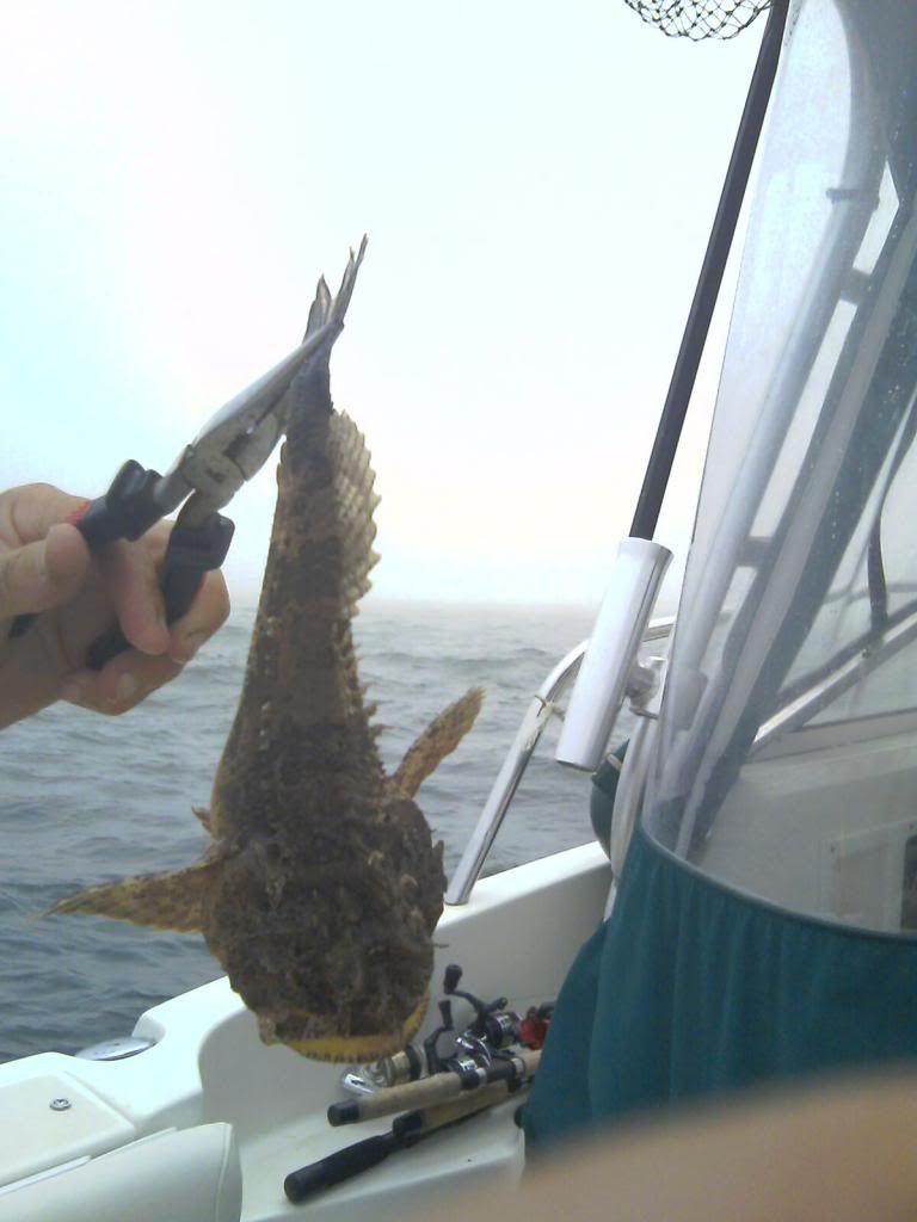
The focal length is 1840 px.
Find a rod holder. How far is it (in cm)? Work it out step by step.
Location: (610, 652)
Endpoints: (573, 766), (647, 539)
Apparent size = sqrt((647 - 573)^2 + (766 - 539)^2) = 239 px
Physical size ≈ 22.9 cm
Distance = focal length * physical size / apparent size = 1840 * 22.9 / 239 = 176.3 cm
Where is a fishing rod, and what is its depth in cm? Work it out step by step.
Location: (389, 1142)
Endpoints: (284, 1191), (509, 1084)
Apparent size = sqrt((509 - 284)^2 + (1191 - 1084)^2) = 249 px
Physical size ≈ 29.5 cm
Distance = focal length * physical size / apparent size = 1840 * 29.5 / 249 = 218.0 cm
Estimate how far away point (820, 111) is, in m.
1.71
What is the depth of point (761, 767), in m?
1.71
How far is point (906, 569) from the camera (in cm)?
166.4
